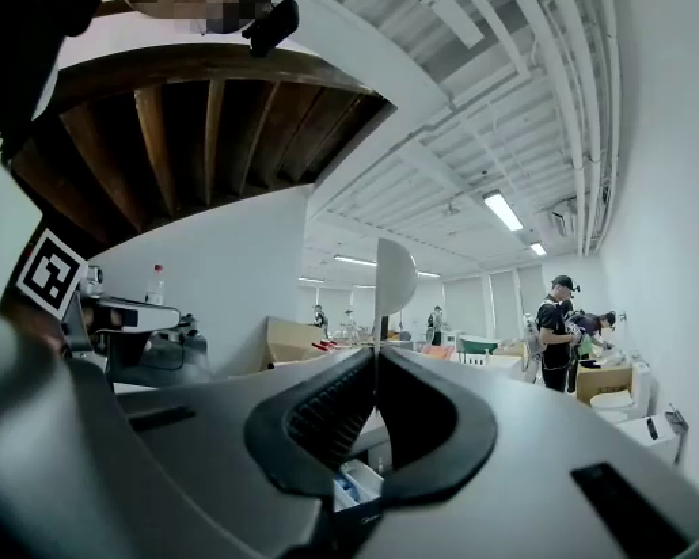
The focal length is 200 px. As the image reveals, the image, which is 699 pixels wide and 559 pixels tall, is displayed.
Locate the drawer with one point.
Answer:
[353,487]

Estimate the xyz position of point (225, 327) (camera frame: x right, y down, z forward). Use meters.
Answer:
(-0.980, 0.396, 1.556)

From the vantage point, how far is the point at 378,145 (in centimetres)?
127.7

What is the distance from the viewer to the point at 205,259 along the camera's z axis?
1482mm

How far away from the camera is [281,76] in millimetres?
577

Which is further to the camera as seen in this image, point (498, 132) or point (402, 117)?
point (498, 132)

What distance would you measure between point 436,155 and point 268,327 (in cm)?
212.2

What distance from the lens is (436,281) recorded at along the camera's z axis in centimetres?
498.1

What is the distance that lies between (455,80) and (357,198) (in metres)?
1.822

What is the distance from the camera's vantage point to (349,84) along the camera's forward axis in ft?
2.502

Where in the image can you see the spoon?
[392,276]

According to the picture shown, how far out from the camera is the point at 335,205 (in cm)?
266.7

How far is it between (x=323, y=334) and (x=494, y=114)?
2.405 meters

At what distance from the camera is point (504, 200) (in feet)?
5.091

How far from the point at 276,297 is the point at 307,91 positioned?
5.123 ft

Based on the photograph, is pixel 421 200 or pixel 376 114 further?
pixel 421 200

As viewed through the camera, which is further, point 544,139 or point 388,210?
point 388,210

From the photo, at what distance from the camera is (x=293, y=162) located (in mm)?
1547

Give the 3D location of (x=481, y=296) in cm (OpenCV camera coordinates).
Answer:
(311.6, 48.4, 433.4)
